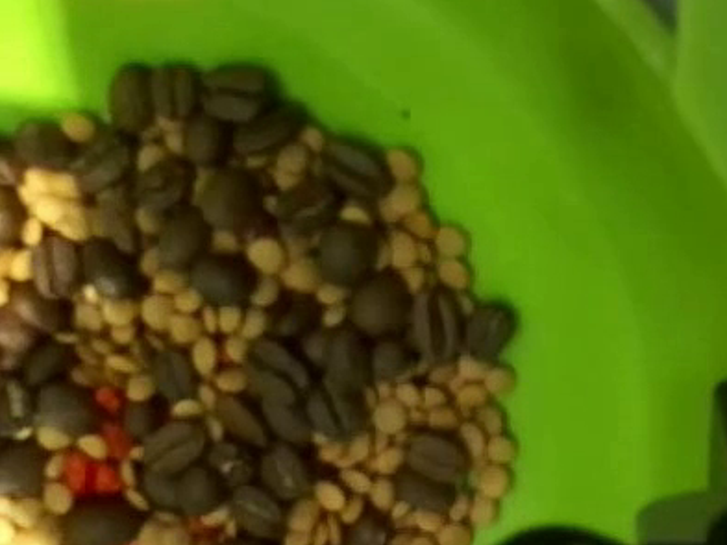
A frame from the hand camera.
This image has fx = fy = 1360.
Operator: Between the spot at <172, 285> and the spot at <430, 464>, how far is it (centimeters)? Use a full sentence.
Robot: The actual distance between the spot at <430, 464> and the spot at <172, 285> is close to 5.4 centimeters.
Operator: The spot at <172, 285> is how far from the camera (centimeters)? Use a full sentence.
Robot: The range from the camera to the spot at <172, 285> is 23.9 centimeters.
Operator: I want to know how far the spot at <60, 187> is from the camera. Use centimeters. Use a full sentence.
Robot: The depth at the spot at <60, 187> is 23.9 centimeters.
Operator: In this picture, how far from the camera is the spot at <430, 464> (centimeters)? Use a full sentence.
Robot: From the viewpoint of this photo, the spot at <430, 464> is 23.7 centimeters away.
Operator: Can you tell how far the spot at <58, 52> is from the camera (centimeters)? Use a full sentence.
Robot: The spot at <58, 52> sits 23.4 centimeters from the camera.
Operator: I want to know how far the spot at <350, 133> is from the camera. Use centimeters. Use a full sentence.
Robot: Measured from the camera, the spot at <350, 133> is 23.3 centimeters away.
